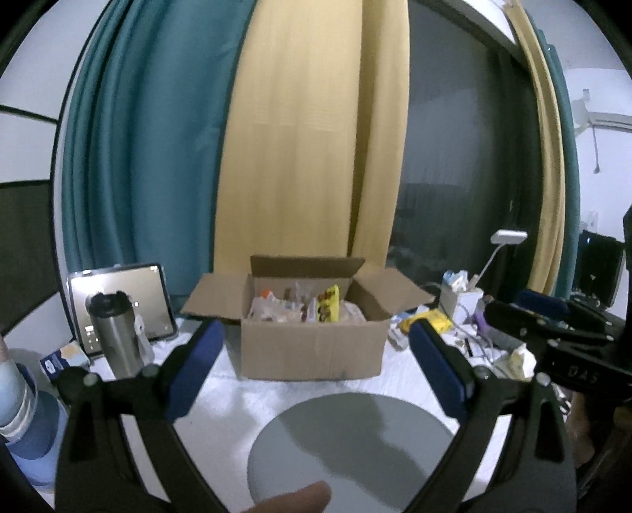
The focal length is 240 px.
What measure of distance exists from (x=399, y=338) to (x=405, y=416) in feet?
0.780

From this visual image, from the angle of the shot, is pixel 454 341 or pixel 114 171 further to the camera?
pixel 454 341

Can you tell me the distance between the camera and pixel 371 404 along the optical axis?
14.00 inches

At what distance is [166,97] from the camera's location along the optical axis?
1.223ft

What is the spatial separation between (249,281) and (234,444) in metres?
0.378

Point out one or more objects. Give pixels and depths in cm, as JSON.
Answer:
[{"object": "cardboard box", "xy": [312, 343], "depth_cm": 38.8}]

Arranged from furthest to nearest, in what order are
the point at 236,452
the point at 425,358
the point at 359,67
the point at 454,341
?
the point at 454,341 > the point at 359,67 > the point at 236,452 > the point at 425,358

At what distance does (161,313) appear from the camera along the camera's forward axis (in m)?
0.449

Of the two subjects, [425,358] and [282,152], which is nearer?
[425,358]

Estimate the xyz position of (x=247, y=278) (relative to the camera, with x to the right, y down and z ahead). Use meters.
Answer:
(-0.158, 0.055, 0.551)

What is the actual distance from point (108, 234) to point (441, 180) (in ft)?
3.306

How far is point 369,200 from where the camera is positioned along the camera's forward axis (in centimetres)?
55.3

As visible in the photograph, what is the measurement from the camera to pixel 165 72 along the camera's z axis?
34.4cm

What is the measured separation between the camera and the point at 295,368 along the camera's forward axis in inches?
15.22

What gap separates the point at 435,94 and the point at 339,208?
592 millimetres

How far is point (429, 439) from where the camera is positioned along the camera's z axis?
0.869 feet

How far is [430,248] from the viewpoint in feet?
2.764

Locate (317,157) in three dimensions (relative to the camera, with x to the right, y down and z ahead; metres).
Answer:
(0.008, -0.221, 0.517)
